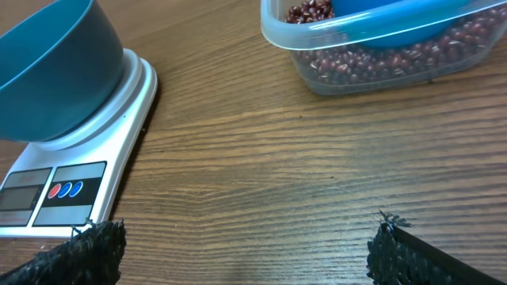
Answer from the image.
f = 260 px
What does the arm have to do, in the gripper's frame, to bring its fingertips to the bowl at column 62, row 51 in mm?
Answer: 144 mm left, 53 mm up, 130 mm forward.
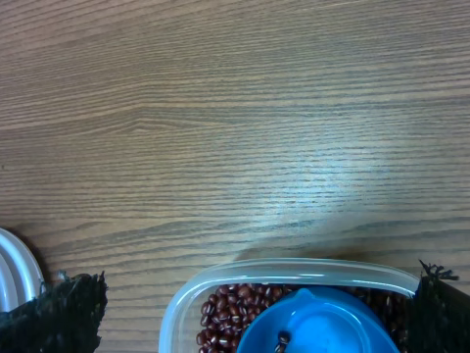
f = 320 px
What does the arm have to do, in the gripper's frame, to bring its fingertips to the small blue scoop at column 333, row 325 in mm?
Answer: 37 mm right, 69 mm down, 47 mm forward.
